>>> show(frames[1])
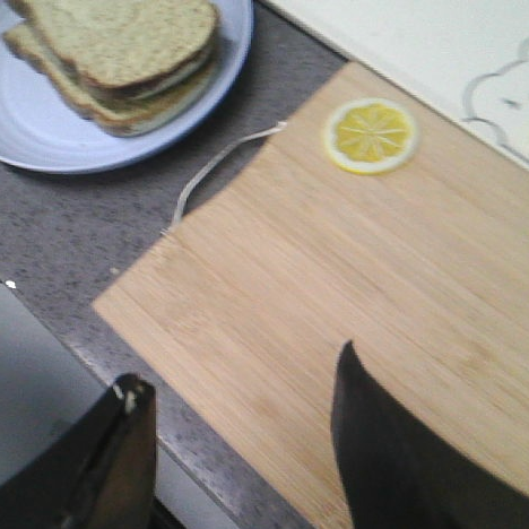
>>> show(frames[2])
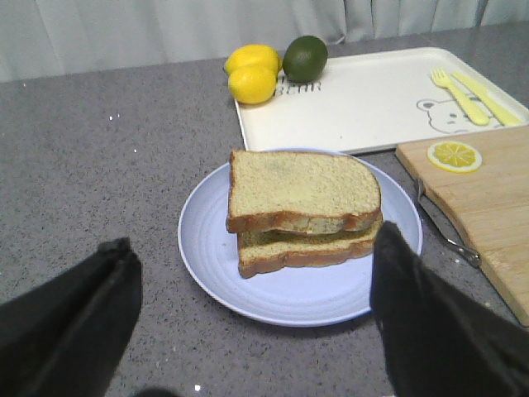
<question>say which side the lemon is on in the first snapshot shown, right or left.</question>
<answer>right</answer>
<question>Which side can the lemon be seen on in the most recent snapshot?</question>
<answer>right</answer>
